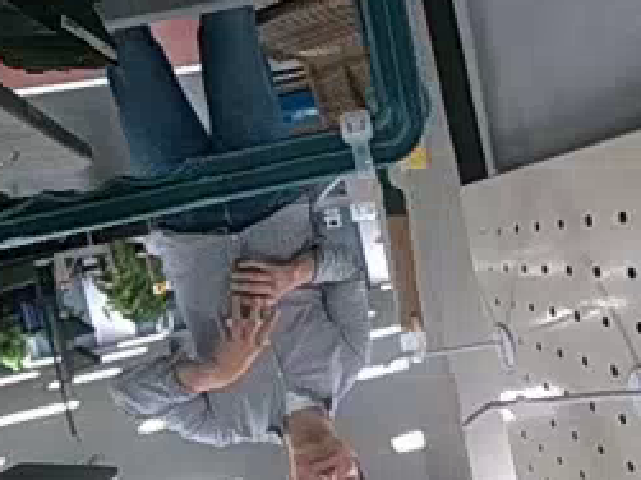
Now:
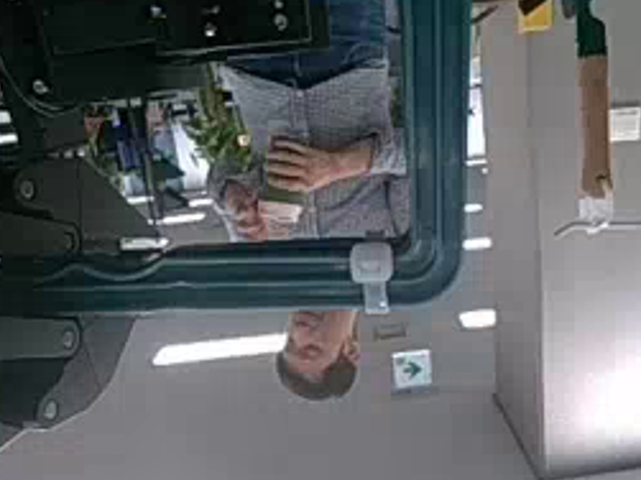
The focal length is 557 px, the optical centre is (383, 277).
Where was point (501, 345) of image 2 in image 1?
[433, 468]
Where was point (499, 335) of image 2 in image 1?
[430, 457]
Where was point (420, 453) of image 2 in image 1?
out of view
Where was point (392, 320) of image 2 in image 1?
hidden
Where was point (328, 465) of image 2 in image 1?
out of view
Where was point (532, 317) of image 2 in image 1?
[456, 434]
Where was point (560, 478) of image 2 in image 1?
out of view
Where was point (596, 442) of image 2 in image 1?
out of view
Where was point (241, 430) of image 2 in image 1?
out of view
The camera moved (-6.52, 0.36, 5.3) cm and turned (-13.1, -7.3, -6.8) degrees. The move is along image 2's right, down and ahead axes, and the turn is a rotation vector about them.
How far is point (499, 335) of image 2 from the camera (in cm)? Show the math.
In image 1: (430, 457)
Lens distortion: small
Without the rotation = (430, 457) rotated by (13.1, 7.3, 6.8) degrees = (485, 334)
Shift in x = 485 − 499 = -14 px
Pixels from centre = 485 − 383 = 102 px
Depth = (focal length × move right − pixels from centre × move ahead) ÷ shift = (557 × (-6.52) − 102 × 5.3) ÷ (-14) = (-3631.64 − 540.6) ÷ (-14) = -4172.24 ÷ (-14) = 298.0 cm
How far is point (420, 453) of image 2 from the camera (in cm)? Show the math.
In image 1: out of view, so can't triangulate
Estimated depth ≈ 268.6 cm
